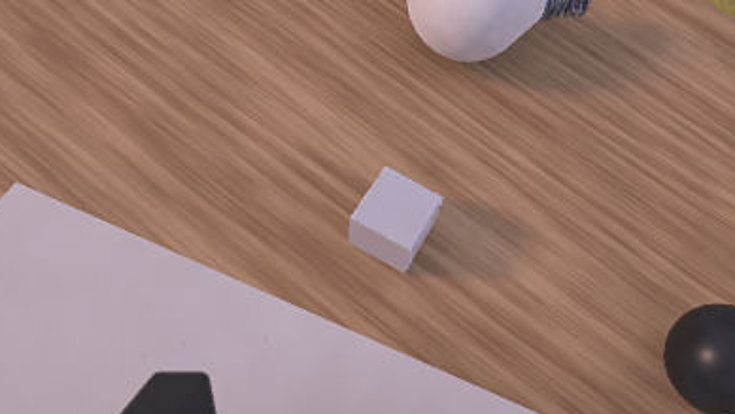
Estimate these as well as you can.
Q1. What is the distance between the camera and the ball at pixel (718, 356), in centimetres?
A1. approximately 18.7 centimetres

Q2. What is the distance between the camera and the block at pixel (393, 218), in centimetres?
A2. approximately 21.6 centimetres

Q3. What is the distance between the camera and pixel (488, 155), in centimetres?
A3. approximately 26.1 centimetres

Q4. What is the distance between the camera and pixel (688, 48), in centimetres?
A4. approximately 29.9 centimetres

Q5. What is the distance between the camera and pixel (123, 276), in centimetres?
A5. approximately 22.9 centimetres

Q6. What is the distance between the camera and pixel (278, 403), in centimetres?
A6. approximately 21.2 centimetres

